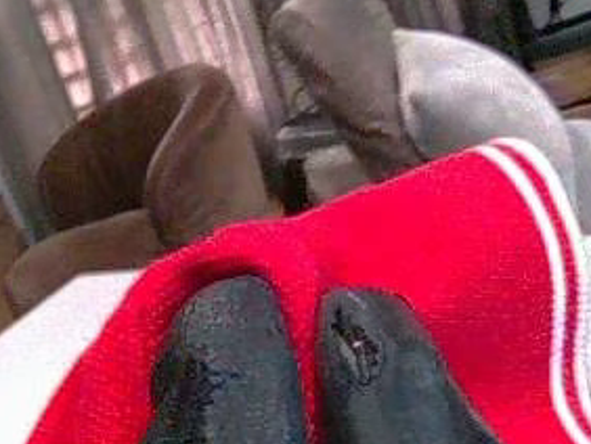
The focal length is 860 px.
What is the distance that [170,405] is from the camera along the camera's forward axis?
0.07m

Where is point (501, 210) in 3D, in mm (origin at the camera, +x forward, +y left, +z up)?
(120, -28, 1)

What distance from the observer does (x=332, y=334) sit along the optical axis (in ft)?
0.27

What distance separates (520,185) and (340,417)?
0.06 meters

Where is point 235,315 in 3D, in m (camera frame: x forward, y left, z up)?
(0.080, 0.006, -0.009)

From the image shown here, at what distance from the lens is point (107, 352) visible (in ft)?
0.32

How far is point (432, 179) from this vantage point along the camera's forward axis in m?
0.12

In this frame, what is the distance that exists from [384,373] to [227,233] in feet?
0.10

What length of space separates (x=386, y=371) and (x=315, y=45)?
3.179 feet

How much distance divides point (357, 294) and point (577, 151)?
3.750 ft

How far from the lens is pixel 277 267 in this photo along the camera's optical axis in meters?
0.09

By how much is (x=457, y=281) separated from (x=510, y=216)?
0.01 metres

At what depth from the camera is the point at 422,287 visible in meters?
0.12

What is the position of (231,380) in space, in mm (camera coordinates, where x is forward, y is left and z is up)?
(69, 5, -13)

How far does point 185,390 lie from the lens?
0.228ft

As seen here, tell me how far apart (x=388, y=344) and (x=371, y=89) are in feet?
3.15

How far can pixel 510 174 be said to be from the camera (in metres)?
0.12

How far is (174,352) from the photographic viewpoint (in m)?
0.08
